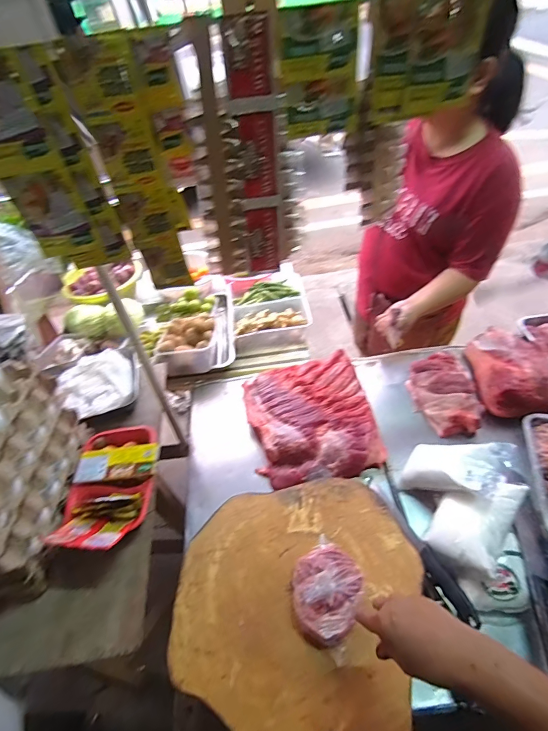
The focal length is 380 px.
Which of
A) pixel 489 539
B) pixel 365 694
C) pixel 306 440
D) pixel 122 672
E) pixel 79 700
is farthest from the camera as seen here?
pixel 79 700

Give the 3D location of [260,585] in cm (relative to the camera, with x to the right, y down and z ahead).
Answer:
(-2.3, 37.0, 62.8)

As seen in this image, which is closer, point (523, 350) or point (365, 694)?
point (365, 694)

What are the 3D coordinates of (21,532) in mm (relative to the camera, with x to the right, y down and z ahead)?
(-386, 255, 575)

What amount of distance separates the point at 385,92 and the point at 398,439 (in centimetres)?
70.8

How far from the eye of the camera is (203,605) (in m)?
0.617

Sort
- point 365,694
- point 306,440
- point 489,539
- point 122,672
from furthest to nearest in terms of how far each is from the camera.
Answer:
1. point 122,672
2. point 306,440
3. point 489,539
4. point 365,694

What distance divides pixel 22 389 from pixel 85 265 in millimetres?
227

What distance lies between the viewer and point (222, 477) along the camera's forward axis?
880 millimetres

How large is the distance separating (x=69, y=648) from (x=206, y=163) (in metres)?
0.712

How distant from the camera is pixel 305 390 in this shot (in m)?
0.980

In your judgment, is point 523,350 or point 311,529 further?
point 523,350

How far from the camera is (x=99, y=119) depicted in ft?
1.421

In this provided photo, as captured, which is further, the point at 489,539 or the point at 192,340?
the point at 192,340

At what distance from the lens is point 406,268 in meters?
1.067

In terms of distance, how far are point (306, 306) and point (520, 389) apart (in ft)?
2.042

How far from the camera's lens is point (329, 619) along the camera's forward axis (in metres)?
0.572

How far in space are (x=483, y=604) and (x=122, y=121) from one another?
0.886 metres

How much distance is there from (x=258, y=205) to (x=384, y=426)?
0.645 meters

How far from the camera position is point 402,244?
1046 mm

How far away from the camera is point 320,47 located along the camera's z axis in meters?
0.421

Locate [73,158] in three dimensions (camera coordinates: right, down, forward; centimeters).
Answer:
(-24.6, -25.3, 46.5)

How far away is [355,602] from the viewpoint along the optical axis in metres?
0.582
